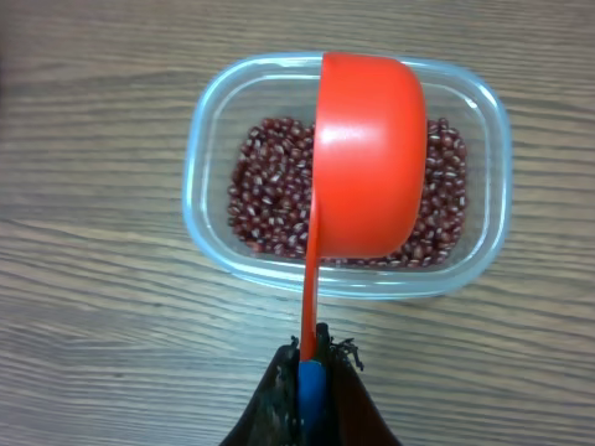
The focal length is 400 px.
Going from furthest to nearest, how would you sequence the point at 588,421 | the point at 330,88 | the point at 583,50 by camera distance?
1. the point at 583,50
2. the point at 588,421
3. the point at 330,88

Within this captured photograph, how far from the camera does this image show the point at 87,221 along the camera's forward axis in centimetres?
28.6

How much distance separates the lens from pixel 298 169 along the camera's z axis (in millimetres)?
246

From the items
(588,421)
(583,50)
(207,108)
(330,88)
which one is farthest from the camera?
(583,50)

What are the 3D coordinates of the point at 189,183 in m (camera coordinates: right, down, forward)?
(-0.053, -0.019, 0.202)

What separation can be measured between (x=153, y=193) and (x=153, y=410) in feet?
0.465

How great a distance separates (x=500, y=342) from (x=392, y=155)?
19.9 centimetres

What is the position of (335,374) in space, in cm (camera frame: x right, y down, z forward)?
(0.7, 2.9, 7.6)

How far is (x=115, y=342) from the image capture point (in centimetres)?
27.2

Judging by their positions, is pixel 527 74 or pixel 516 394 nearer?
pixel 516 394

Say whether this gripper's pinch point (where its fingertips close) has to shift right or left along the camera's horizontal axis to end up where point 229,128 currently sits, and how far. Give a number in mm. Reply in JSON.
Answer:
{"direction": "left", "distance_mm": 43}

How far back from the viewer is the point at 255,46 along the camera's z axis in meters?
0.289

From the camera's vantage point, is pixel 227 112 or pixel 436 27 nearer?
pixel 227 112

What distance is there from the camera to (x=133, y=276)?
27.7 centimetres

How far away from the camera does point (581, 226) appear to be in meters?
0.245

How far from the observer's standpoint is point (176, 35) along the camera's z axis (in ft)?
0.977

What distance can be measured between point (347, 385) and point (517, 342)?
0.216 meters

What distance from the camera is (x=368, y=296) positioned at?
0.623 feet

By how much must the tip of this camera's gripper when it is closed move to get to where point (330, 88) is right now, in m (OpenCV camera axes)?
(0.002, -0.068, 0.005)

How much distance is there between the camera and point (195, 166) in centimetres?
20.4

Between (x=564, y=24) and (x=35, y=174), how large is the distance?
0.386 meters

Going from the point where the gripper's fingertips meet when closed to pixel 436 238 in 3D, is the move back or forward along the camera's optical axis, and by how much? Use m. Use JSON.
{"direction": "forward", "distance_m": 0.120}

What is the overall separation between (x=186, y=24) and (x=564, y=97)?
0.888 feet

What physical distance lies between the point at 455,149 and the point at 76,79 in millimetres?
271

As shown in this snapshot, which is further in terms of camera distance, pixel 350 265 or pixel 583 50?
pixel 583 50

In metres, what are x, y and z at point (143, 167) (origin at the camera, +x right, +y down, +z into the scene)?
(-0.107, -0.038, 0.287)

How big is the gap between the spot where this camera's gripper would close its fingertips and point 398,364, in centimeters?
17.2
